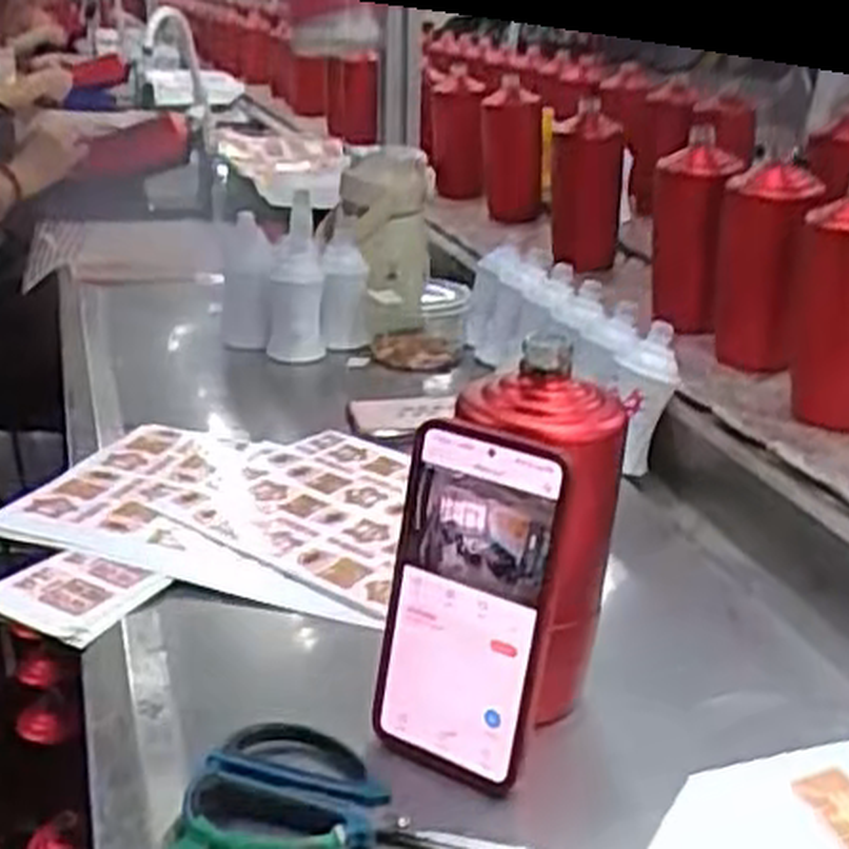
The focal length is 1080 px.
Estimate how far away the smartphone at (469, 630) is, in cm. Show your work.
Edge pixels: (499, 432), (447, 775)
True span across the view ≈ 16.5 cm
Apparent span = √((499 − 447)² + (775 − 432)²) = 347 px
Distance = focal length × true span / apparent span = 1080 × 16.5 / 347 = 51.4 cm
